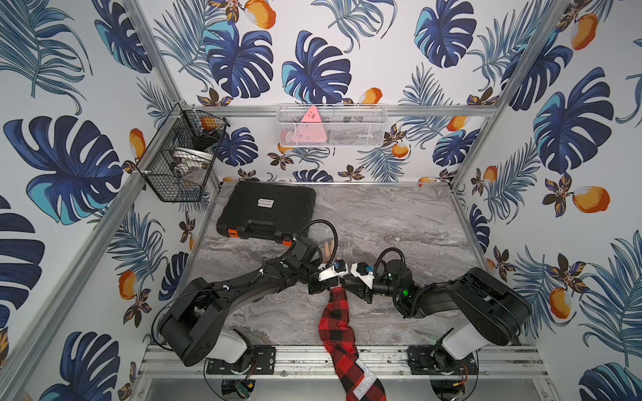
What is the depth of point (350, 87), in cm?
89.6
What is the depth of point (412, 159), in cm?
117.1
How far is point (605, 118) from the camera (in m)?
0.591
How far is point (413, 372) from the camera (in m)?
0.735
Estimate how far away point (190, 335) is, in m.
0.432
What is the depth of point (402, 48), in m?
0.798
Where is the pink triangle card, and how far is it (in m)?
(311, 129), 0.928 m
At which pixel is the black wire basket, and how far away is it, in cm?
(178, 164), 84.5 cm
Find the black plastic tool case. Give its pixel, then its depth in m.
(275, 210), 1.067 m
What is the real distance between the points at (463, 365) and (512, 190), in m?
0.611
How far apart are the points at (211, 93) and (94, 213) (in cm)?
55.8
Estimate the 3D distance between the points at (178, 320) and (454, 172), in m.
1.256
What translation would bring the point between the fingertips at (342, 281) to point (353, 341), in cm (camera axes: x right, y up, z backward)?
2.9, -16.5, 7.1
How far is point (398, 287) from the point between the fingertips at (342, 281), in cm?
20.3
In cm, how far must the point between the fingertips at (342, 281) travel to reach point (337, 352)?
21.0
